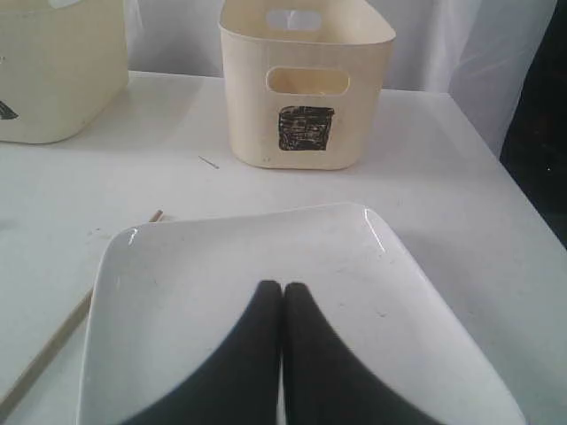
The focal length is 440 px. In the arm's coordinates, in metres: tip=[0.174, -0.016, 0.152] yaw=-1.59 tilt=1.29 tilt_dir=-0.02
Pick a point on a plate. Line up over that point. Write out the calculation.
Plate: pixel (266, 257)
Where the gripper would land: below the picture
Offset right in the picture: about -0.008 m
Offset up in the picture: about 0.193 m
Picture right, in the arm's axes = (cos(yaw), sin(yaw)) = (cos(-1.59), sin(-1.59)) = (-0.019, -1.000)
Picture up, in the arm's axes = (-sin(yaw), cos(yaw)) = (1.000, -0.019)
Move = offset right * picture right + offset up * picture up = -0.008 * (-0.019, -1.000) + 0.193 * (1.000, -0.019) = (0.193, 0.004) m
New position = tip + move = (0.174, -0.016) + (0.193, 0.004) = (0.367, -0.012) m
Distance to move = sqrt(0.193^2 + 0.004^2) = 0.193 m
Lined up already (within 0.02 m)? 0.193 >= 0.02, so no
